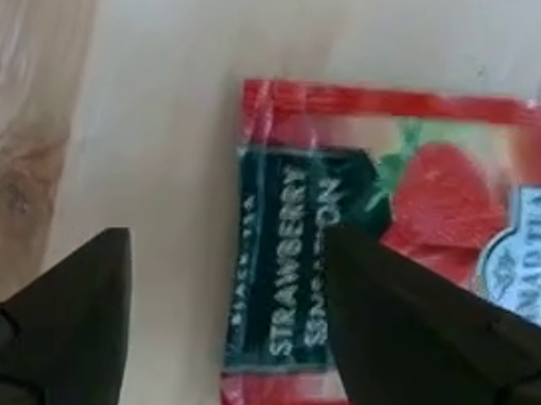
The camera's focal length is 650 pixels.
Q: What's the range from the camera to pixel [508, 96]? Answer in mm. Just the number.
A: 133
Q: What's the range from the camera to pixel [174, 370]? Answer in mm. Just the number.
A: 123
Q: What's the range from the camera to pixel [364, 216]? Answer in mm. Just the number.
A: 126
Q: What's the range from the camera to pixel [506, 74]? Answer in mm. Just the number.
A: 133
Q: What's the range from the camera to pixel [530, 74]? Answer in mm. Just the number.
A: 134
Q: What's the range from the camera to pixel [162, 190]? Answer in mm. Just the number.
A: 116
